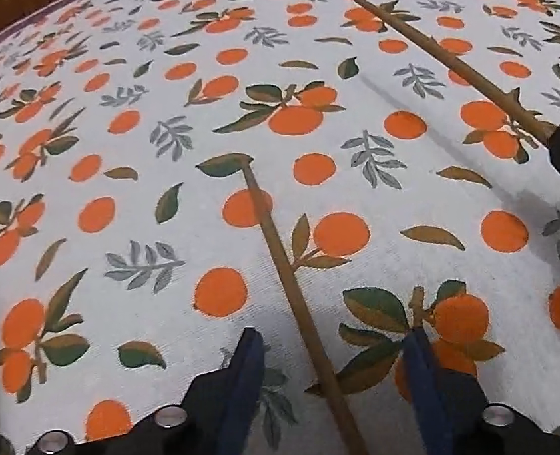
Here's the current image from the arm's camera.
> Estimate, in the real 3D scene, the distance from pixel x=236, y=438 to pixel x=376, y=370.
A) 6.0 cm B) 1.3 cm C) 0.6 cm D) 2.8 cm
A
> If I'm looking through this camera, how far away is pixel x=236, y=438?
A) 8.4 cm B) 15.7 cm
A
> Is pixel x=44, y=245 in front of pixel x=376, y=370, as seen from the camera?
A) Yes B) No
B
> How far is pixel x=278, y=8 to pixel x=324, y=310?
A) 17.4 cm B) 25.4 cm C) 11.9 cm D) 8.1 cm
B
